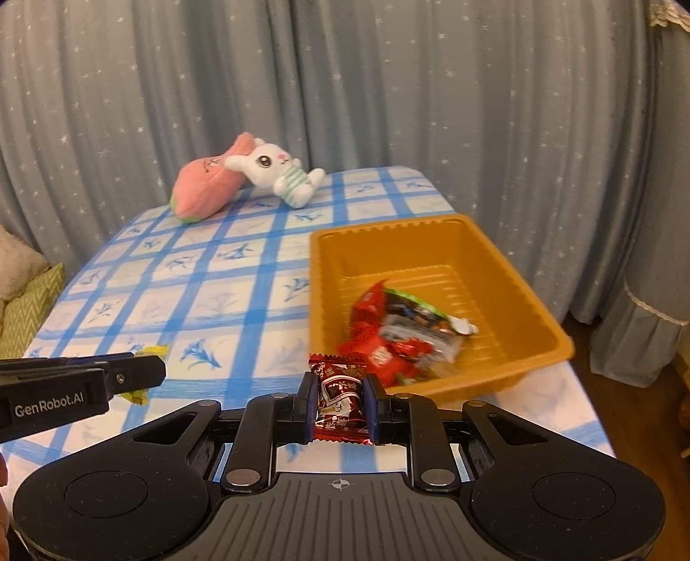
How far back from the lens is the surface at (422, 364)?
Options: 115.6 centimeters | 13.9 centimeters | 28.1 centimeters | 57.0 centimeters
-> 28.1 centimeters
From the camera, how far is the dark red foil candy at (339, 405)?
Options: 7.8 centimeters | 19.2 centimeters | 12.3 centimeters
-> 12.3 centimeters
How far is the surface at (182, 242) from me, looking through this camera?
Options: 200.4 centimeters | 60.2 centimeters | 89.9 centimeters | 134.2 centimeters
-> 60.2 centimeters
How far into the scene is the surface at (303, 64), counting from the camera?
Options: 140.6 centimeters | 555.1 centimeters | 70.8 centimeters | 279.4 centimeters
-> 70.8 centimeters
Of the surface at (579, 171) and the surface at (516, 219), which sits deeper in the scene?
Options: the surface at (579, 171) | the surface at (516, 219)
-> the surface at (516, 219)
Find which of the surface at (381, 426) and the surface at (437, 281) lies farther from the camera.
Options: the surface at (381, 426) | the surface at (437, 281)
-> the surface at (437, 281)
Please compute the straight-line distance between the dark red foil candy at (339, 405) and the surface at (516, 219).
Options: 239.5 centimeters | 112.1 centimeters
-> 112.1 centimeters
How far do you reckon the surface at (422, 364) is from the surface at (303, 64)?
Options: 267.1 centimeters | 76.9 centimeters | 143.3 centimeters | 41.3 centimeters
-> 76.9 centimeters
